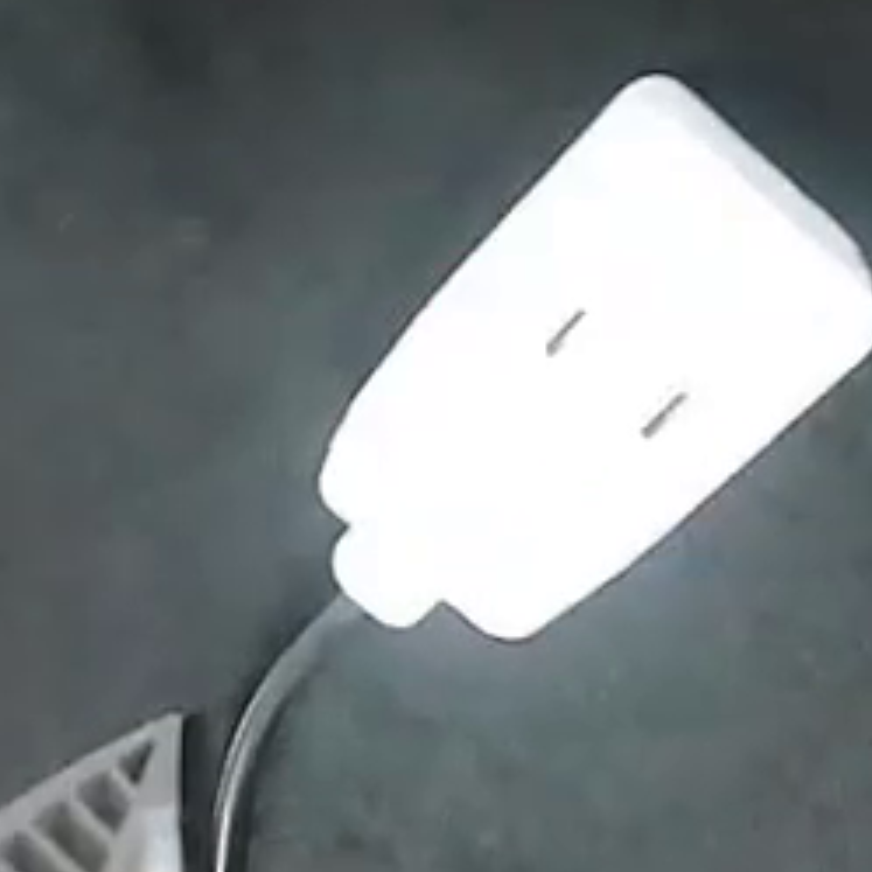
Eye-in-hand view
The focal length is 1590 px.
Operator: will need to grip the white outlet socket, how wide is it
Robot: About 1.3 inches.
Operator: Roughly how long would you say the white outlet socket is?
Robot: My estimate is 2.4 inches.
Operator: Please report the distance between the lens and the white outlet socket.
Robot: Estimated at 5.8 inches.
